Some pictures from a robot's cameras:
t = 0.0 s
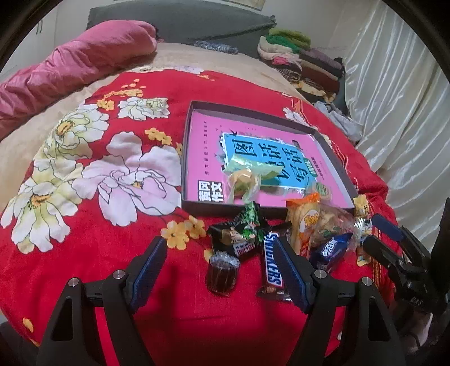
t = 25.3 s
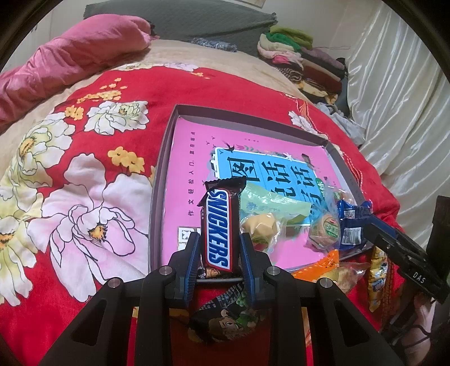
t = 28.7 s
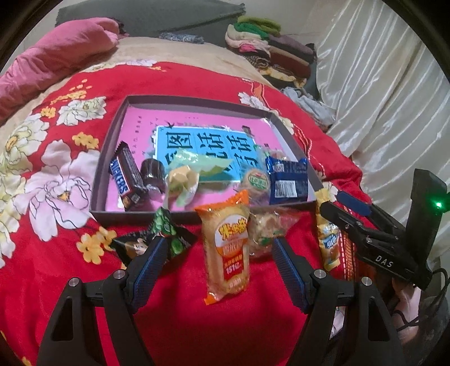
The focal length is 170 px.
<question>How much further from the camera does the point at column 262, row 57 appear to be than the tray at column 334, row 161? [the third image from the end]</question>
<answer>My estimate is 1064 millimetres.</answer>
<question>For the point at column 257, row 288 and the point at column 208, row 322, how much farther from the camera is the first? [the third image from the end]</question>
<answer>I'd say 34 millimetres.</answer>
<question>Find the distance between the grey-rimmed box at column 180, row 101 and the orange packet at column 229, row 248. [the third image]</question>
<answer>Estimated: 269 millimetres.</answer>
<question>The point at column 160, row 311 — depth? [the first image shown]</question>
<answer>It's 118 millimetres away.</answer>
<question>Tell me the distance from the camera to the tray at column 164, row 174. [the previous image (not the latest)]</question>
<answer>I'd say 172 millimetres.</answer>
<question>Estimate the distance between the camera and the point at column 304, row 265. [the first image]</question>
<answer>The camera is 81 millimetres from the point at column 304, row 265.</answer>
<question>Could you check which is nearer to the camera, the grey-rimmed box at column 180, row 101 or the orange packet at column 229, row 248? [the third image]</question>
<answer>the orange packet</answer>
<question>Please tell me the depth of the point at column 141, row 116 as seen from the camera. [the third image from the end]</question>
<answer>Roughly 240 millimetres from the viewpoint.</answer>
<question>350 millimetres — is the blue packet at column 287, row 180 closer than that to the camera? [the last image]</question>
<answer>yes</answer>
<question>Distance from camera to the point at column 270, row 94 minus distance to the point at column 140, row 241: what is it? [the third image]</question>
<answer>Something like 414 millimetres.</answer>
